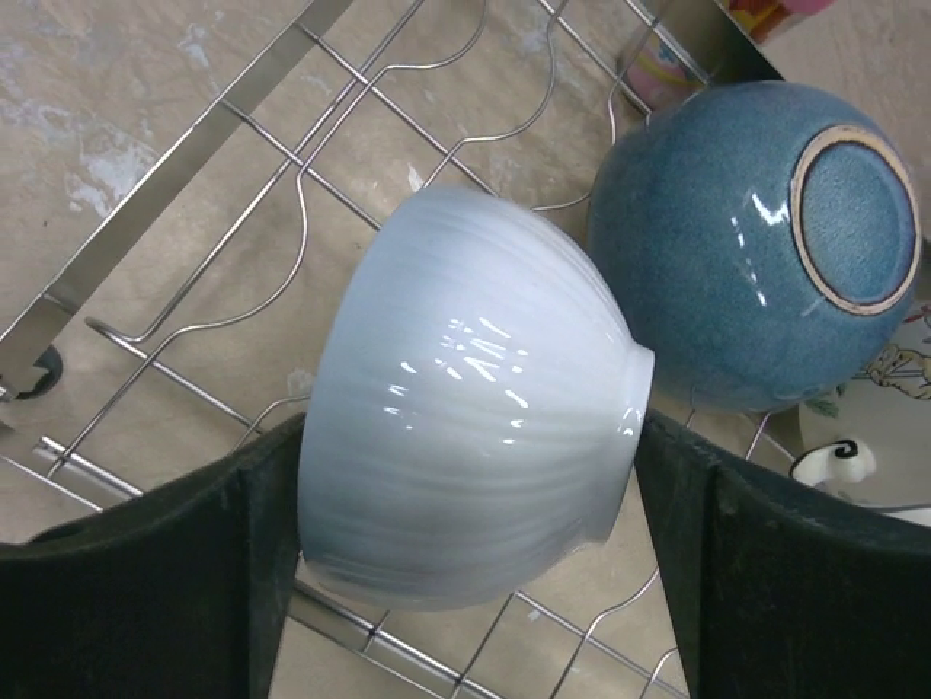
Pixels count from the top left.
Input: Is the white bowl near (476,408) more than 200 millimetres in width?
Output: No.
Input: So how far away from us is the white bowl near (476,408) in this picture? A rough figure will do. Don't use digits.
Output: One hundred eleven millimetres.
